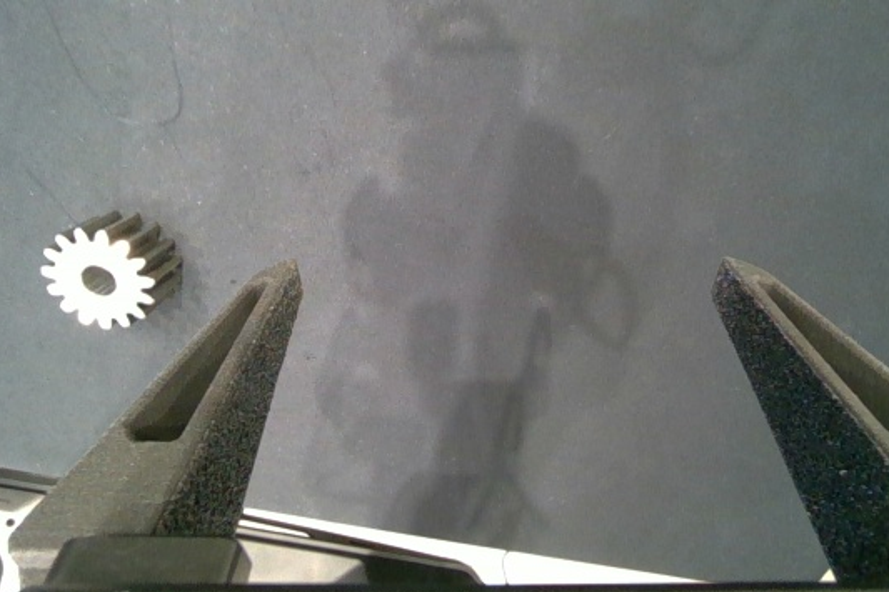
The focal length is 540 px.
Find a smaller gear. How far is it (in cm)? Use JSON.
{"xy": [114, 269], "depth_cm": 24.7}
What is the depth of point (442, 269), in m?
0.28
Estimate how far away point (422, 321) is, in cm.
29.4
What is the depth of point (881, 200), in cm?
26.9
